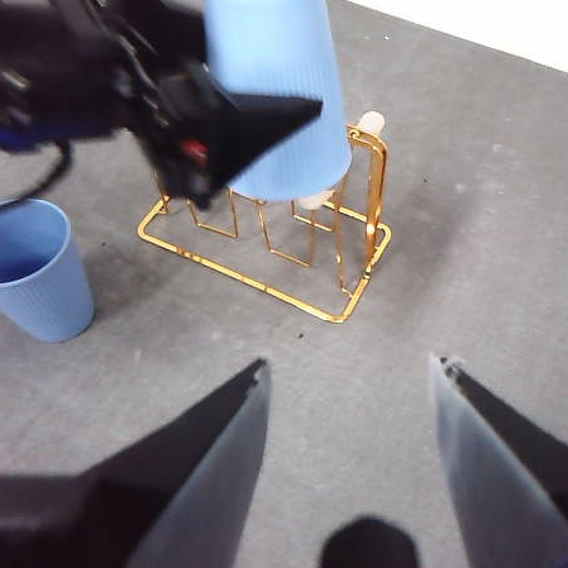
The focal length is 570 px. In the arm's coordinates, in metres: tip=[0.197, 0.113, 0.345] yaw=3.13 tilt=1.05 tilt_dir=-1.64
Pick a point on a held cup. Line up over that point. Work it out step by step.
Held cup: at (268, 75)
Going straight down, the gripper lands: below the image
Gap right in the image ≈ -0.043 m
Gap up in the image ≈ 0.196 m
Image right, in the arm's axes = (cos(yaw), sin(yaw)) = (cos(3.13), sin(3.13)) = (-1.000, 0.012)
Image up, in the arm's axes = (-sin(yaw), cos(yaw)) = (-0.012, -1.000)
Move = gap right · image right + gap up · image up = -0.043 · (-1.000, 0.012) + 0.196 · (-0.012, -1.000) = (0.041, -0.197) m
Goal = tip + move = (0.197, 0.113) + (0.041, -0.197) = (0.238, -0.084) m
Distance to move = √(0.041² + (-0.197)²) = 0.201 m
Lined up to begin with (within 0.02 m)? 0.201 ≥ 0.02, so no
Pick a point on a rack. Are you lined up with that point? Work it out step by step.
Rack: at (376, 194)
Going straight down, the gripper lands: below the image
Gap right in the image ≈ 0.032 m
Gap up in the image ≈ 0.262 m
Image right, in the arm's axes = (cos(yaw), sin(yaw)) = (cos(3.13), sin(3.13)) = (-1.000, 0.012)
Image up, in the arm's axes = (-sin(yaw), cos(yaw)) = (-0.012, -1.000)
Move = gap right · image right + gap up · image up = 0.032 · (-1.000, 0.012) + 0.262 · (-0.012, -1.000) = (-0.035, -0.262) m
Goal = tip + move = (0.197, 0.113) + (-0.035, -0.262) = (0.162, -0.149) m
Distance to move = √((-0.035)² + (-0.262)²) = 0.264 m
Lined up (within 0.02 m)? 0.264 ≥ 0.02, so no
